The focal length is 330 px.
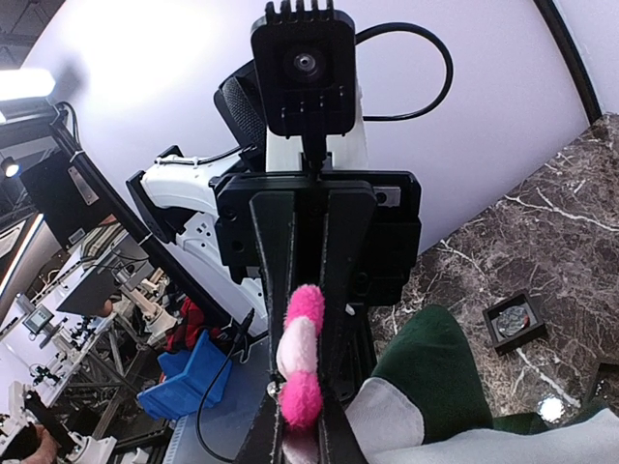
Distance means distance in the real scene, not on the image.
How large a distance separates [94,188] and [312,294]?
715 mm

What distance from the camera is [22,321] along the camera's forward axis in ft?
7.771

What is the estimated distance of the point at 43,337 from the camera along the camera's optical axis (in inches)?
94.54

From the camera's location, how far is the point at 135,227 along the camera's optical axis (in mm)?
675

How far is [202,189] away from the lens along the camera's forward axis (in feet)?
1.091

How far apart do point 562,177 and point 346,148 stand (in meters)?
0.563

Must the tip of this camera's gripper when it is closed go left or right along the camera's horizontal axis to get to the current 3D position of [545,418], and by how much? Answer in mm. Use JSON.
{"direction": "right", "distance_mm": 248}

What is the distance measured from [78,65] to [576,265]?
973 millimetres

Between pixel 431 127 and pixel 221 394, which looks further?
pixel 221 394

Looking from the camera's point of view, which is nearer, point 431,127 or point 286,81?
point 286,81

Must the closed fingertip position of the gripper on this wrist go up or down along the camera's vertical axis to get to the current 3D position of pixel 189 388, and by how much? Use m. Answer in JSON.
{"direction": "down", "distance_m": 0.278}

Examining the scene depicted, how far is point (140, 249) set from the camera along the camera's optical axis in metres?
0.835

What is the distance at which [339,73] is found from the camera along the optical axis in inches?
4.25

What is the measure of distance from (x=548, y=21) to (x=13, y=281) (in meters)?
5.670

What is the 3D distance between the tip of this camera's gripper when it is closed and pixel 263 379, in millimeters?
591

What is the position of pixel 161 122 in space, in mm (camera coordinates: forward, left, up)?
(599, 279, 221)

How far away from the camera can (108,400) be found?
8.942 feet

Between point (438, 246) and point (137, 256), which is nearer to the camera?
point (438, 246)

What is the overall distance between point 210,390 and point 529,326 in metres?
0.610

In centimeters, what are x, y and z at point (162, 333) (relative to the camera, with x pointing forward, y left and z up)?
(115.2, 52.5, -38.6)

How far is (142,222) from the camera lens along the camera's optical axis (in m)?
0.686

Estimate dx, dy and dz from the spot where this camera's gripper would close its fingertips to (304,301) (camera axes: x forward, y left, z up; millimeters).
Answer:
(4, -1, 31)

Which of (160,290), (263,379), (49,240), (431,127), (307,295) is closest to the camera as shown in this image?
(307,295)

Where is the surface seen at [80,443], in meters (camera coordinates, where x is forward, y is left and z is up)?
(0.651, 0.612, -0.586)

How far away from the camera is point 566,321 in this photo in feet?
0.975

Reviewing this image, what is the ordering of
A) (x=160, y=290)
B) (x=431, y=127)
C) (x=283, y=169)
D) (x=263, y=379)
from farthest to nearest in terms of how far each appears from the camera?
(x=160, y=290)
(x=263, y=379)
(x=431, y=127)
(x=283, y=169)

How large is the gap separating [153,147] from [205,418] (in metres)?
0.588
